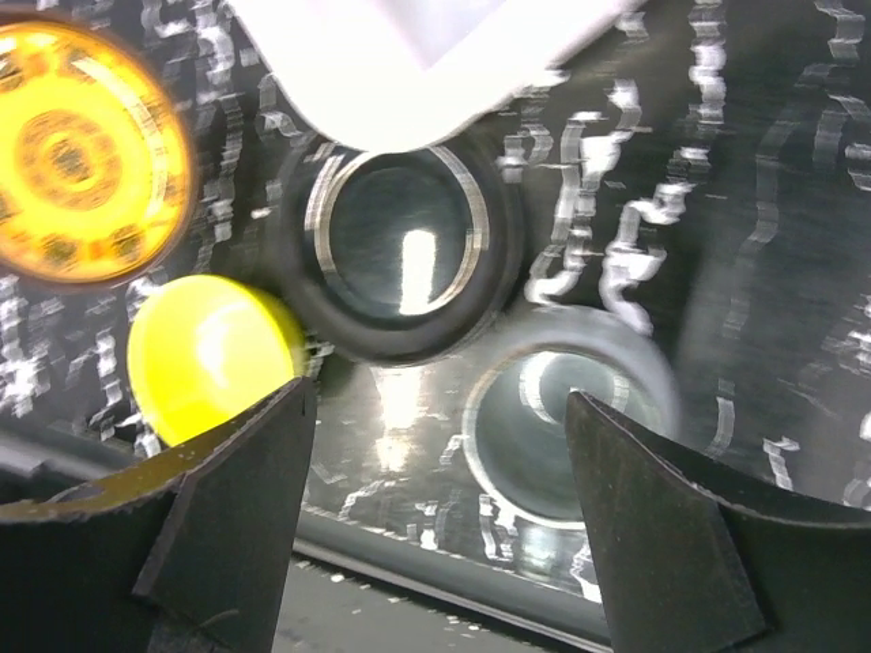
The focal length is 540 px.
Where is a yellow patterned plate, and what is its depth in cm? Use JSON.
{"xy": [98, 197], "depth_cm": 31.1}
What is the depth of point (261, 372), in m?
0.350
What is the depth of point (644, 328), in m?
0.283
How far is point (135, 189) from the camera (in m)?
0.310
